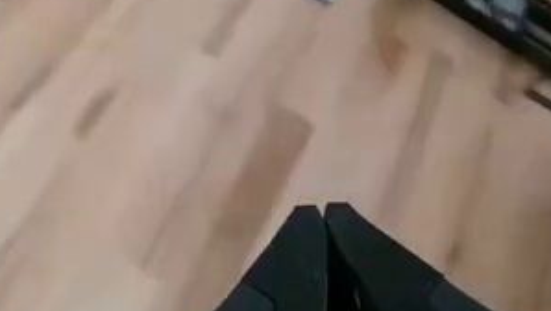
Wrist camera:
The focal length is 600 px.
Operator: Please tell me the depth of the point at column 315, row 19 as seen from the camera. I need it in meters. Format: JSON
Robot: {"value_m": 0.505}
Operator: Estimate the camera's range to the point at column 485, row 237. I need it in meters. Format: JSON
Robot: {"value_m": 0.478}
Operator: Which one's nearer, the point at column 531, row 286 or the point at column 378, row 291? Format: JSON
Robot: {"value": "point at column 378, row 291"}
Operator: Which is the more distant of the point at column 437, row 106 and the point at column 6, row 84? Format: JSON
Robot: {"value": "point at column 437, row 106"}
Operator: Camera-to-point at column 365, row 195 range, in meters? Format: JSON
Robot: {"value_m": 0.454}
